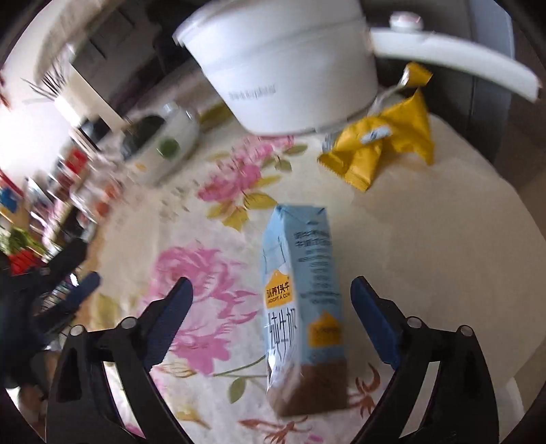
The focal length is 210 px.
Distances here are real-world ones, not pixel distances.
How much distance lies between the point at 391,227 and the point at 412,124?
8.1 centimetres

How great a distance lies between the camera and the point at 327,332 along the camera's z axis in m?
0.081

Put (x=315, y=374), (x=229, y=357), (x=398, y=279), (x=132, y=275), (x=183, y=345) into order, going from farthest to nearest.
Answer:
(x=132, y=275), (x=183, y=345), (x=229, y=357), (x=398, y=279), (x=315, y=374)

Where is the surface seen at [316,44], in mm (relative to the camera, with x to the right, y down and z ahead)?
(38, -155, 131)

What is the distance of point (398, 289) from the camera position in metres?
0.115

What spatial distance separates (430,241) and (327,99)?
16.1 centimetres

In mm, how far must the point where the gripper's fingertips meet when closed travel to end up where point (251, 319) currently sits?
46

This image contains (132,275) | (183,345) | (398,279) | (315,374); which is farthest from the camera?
(132,275)

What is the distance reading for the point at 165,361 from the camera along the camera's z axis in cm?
15.7

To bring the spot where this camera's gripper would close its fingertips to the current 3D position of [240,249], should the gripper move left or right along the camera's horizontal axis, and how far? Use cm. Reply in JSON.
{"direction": "left", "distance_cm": 3.1}

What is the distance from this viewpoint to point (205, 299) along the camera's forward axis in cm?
17.6

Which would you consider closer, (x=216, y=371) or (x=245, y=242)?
(x=216, y=371)

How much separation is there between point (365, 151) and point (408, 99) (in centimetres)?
6.0

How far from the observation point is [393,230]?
0.136m

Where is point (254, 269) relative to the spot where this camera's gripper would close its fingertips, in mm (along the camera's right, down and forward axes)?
(-17, 2, 42)

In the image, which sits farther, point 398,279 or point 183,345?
point 183,345

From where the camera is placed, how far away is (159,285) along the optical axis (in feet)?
0.694

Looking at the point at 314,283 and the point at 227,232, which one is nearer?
the point at 314,283

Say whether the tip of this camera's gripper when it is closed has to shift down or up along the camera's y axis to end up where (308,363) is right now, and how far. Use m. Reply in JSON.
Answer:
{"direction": "down", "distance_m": 0.023}

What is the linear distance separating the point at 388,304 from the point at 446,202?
109 millimetres

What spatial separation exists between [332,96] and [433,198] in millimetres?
136

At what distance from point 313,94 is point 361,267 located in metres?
0.163

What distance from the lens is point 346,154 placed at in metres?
0.161

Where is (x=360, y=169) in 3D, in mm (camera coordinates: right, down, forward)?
(75, -46, 164)

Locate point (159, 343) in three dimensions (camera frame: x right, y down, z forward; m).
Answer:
(-0.048, 0.051, 0.069)

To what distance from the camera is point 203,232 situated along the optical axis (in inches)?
8.69

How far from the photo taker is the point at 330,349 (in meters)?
0.077
